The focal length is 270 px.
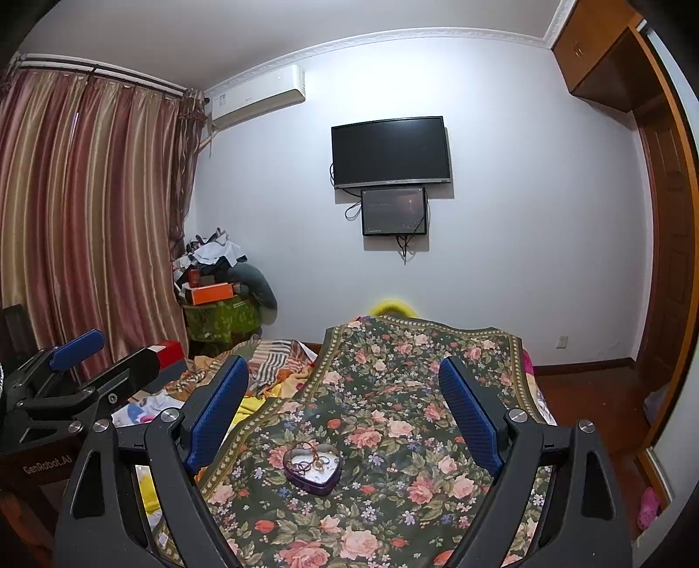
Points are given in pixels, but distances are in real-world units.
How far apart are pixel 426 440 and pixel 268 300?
66.08 inches

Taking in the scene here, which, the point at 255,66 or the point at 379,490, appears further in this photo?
the point at 255,66

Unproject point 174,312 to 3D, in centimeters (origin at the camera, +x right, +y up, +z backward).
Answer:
(-121.2, -17.2, -170.7)

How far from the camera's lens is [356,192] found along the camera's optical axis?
5.515 feet

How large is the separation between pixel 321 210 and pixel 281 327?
0.94 metres

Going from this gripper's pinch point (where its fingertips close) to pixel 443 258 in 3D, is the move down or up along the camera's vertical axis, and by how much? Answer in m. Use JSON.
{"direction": "up", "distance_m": 0.225}

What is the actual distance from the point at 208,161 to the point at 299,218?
1113mm

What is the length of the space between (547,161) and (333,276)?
5.583 ft

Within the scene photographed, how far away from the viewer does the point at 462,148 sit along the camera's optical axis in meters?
1.40

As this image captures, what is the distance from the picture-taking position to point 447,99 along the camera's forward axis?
135.3 cm

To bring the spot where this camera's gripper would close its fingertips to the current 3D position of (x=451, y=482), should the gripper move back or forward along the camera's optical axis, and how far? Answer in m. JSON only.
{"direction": "forward", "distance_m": 0.201}

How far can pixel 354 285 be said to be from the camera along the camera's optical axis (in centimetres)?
181.7

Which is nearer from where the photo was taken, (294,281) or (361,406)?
(361,406)

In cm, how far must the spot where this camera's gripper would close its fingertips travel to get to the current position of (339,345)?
82.4

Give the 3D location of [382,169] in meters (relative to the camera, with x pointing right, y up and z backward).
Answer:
(0.256, 0.736, -1.535)

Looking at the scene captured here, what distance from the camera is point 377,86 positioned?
4.840 ft

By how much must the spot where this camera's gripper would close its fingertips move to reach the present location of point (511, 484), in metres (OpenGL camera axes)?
(0.049, -0.020, 0.078)

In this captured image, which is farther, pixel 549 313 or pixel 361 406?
pixel 549 313

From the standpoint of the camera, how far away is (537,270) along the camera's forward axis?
54.99 inches

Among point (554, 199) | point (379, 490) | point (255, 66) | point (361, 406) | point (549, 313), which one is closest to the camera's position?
point (379, 490)

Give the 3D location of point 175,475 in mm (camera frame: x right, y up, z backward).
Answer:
(-49, -55, -54)

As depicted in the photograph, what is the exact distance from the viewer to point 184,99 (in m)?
1.68

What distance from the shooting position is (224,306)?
65.56 inches

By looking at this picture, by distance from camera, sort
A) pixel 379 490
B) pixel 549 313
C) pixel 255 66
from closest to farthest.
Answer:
pixel 379 490
pixel 549 313
pixel 255 66

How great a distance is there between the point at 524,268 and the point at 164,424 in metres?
1.84

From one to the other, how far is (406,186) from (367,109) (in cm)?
64.4

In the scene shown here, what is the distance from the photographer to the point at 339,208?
173.9cm
